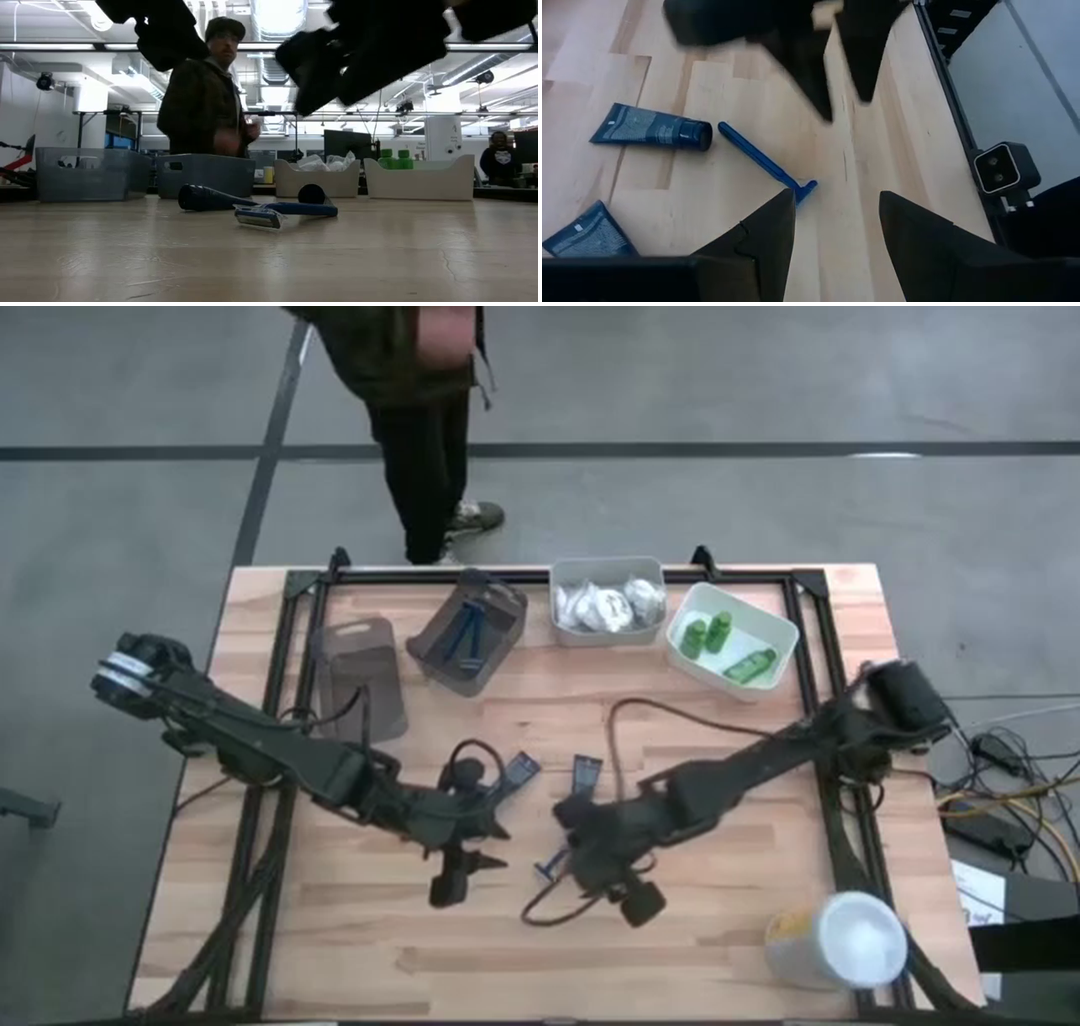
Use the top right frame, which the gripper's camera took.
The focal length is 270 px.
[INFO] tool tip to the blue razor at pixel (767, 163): 155 millimeters.
